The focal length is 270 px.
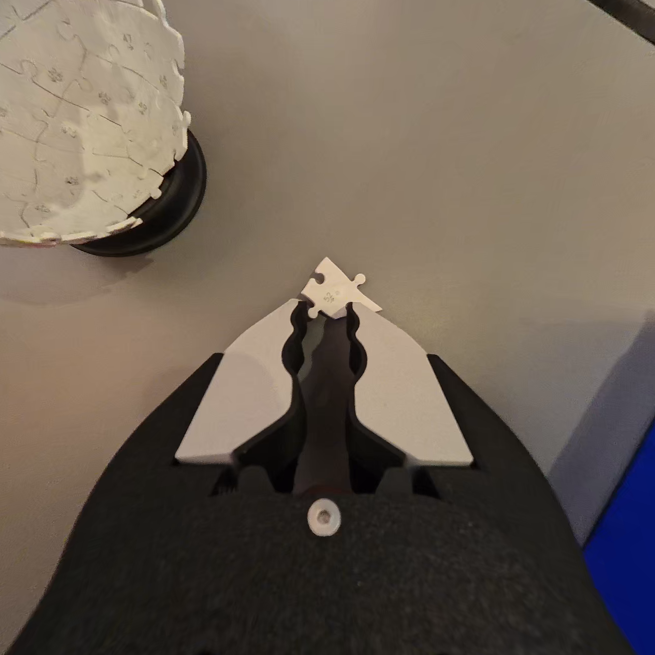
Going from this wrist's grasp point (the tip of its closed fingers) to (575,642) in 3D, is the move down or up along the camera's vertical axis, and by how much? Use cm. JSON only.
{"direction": "down", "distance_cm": 5.3}

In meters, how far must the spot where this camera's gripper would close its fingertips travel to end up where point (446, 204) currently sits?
0.09

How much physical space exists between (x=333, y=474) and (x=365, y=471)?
0.053 ft

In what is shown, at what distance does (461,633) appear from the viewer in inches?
1.48

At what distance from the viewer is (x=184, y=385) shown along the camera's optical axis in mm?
80

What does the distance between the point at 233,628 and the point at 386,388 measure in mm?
57

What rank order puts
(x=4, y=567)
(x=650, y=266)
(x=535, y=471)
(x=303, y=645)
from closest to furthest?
(x=303, y=645) < (x=535, y=471) < (x=4, y=567) < (x=650, y=266)

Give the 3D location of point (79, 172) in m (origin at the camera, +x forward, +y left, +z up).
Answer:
(0.144, 0.130, 0.081)

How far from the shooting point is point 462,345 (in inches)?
5.82

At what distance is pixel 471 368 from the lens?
0.480ft

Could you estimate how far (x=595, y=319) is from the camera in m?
0.15

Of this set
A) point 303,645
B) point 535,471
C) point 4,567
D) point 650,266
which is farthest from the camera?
point 650,266

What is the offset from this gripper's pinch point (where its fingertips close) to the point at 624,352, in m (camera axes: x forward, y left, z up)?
(0.007, -0.162, -0.024)

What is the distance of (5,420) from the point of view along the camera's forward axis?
135mm

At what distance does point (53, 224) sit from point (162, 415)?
0.400 feet

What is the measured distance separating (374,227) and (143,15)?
0.14m

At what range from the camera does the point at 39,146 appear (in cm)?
13.8

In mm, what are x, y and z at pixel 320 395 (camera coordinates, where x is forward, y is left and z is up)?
(142, 4, -35)

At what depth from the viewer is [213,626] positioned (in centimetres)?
3.8

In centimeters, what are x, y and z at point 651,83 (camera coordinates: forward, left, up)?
(17.2, -20.2, 15.3)

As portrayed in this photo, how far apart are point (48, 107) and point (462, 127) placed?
0.730 feet

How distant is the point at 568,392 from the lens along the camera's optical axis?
146 mm

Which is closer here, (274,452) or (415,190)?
(274,452)

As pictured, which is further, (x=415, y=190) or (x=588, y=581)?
(x=415, y=190)

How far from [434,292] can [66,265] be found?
0.651 feet

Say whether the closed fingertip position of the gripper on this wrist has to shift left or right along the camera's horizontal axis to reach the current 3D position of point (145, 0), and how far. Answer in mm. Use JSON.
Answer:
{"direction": "left", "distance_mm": 111}

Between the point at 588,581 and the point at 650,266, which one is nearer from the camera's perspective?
the point at 588,581
